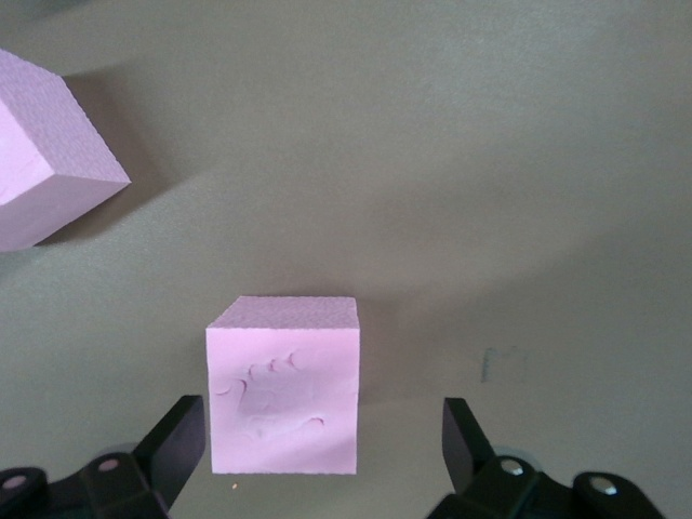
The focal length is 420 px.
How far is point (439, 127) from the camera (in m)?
0.210
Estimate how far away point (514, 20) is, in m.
0.203
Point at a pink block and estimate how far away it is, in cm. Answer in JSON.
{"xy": [282, 354], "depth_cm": 16.1}
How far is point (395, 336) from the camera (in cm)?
22.4
